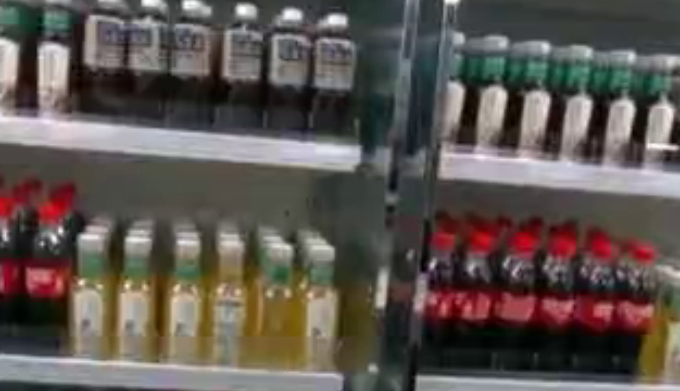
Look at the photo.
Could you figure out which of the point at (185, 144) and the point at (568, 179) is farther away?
The point at (568, 179)
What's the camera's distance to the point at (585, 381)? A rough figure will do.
1.2 m
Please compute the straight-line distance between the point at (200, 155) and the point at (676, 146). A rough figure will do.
0.8 m
